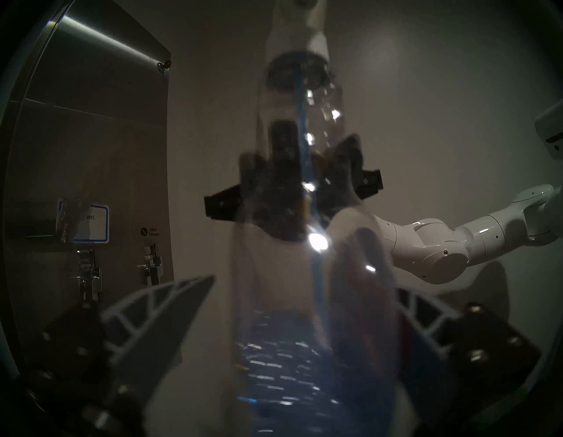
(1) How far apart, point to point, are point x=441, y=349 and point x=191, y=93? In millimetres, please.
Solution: 821 mm
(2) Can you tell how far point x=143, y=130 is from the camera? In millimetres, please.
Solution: 383 mm
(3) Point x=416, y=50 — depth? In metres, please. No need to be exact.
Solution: 0.61 m
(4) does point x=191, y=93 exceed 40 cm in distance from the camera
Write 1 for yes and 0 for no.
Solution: 1
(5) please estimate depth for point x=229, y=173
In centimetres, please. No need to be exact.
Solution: 71 cm
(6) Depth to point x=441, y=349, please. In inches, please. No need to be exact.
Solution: 2 in
